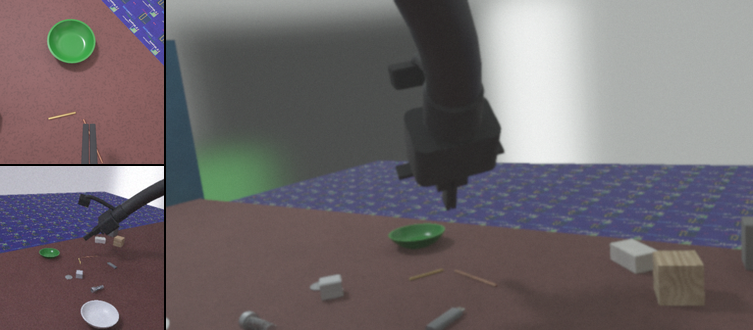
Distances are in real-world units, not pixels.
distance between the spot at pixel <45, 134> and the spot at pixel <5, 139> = 6.0cm
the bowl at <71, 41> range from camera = 23.8cm
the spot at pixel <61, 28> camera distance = 23.4cm
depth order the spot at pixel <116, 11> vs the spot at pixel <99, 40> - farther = the spot at pixel <116, 11>
